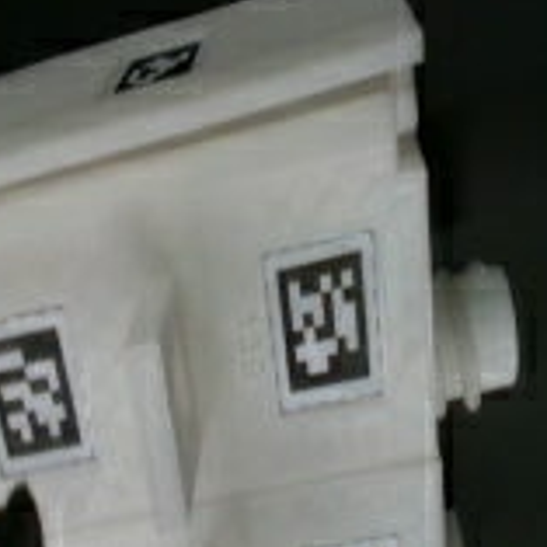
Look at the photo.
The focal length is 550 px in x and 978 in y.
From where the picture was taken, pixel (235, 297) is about 13.0 cm away.
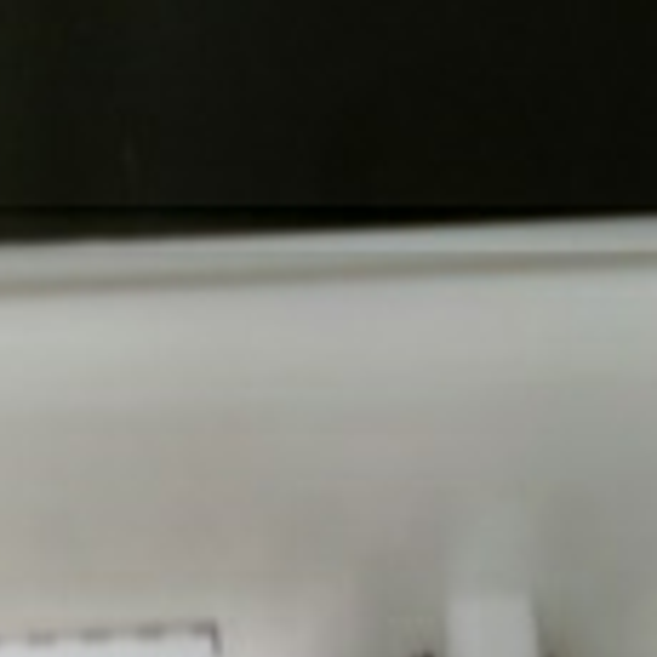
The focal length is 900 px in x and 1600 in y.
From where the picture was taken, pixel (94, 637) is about 12.0 cm away.
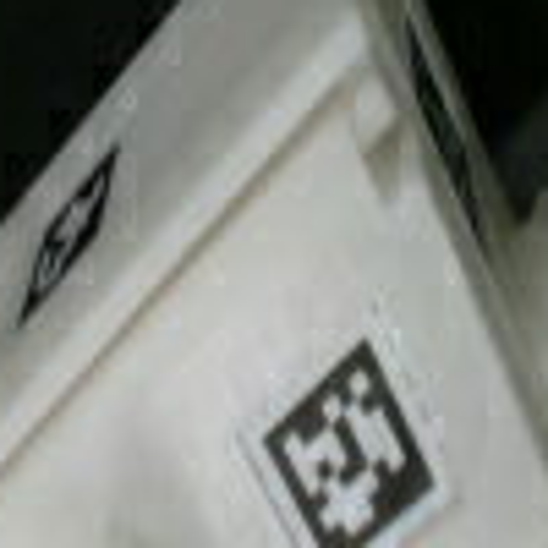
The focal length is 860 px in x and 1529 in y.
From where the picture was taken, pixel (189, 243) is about 12.9 cm away.
